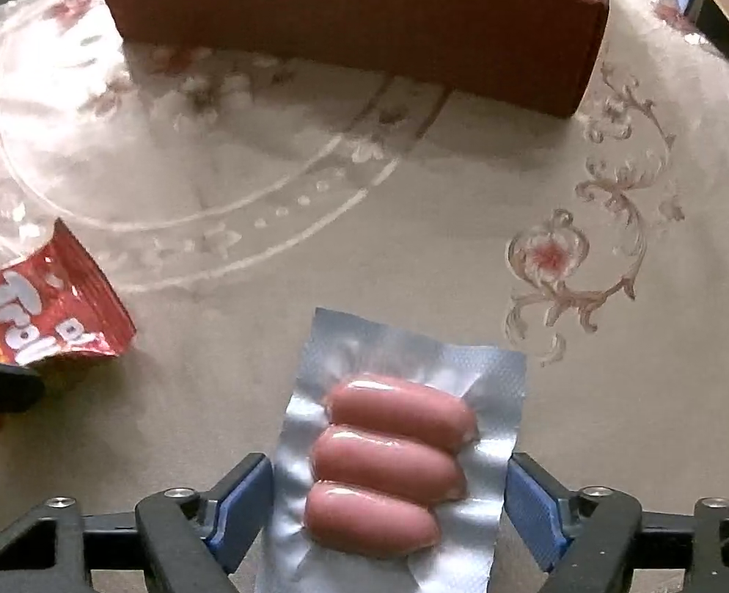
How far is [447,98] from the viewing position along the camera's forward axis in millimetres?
251

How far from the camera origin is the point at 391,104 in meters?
0.251

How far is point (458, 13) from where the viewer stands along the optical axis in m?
0.215

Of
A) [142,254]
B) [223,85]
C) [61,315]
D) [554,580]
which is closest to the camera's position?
[554,580]

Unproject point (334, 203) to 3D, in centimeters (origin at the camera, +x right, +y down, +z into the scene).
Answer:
(-1.2, -3.8, 22.1)

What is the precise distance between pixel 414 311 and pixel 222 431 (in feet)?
0.259

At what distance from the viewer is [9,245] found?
0.732 feet

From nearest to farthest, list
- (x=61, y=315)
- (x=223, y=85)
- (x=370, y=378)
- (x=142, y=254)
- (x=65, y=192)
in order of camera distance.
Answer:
(x=370, y=378)
(x=61, y=315)
(x=142, y=254)
(x=65, y=192)
(x=223, y=85)

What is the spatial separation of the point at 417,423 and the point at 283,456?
36mm

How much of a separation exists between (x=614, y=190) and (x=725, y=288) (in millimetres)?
65

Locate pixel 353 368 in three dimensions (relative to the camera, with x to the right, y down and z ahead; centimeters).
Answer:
(-0.3, 1.9, 14.5)

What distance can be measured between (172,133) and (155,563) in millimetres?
225

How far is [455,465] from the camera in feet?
0.420

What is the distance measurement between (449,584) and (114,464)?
0.121m

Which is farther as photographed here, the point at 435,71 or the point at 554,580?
the point at 435,71

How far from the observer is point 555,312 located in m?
0.192

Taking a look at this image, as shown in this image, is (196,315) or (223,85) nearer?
(196,315)

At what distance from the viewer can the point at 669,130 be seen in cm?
23.9

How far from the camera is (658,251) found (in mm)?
203

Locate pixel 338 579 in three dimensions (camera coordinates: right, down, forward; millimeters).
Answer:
(-7, 68, 119)

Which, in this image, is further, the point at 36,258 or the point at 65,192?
the point at 65,192

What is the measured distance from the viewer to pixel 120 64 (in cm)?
28.7

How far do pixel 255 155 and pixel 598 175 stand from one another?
153 mm
